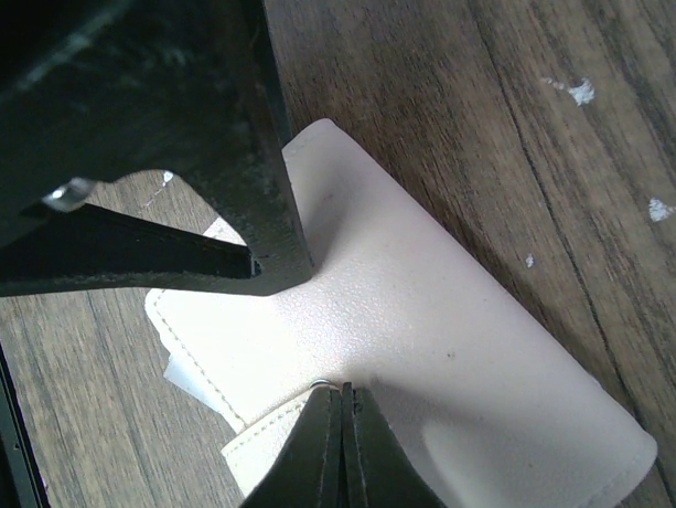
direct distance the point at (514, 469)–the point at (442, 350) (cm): 2.8
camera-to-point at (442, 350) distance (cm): 9.4
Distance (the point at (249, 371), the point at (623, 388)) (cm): 9.1
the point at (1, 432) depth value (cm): 16.8
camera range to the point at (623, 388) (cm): 10.2
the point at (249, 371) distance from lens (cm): 10.8
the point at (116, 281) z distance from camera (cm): 7.2
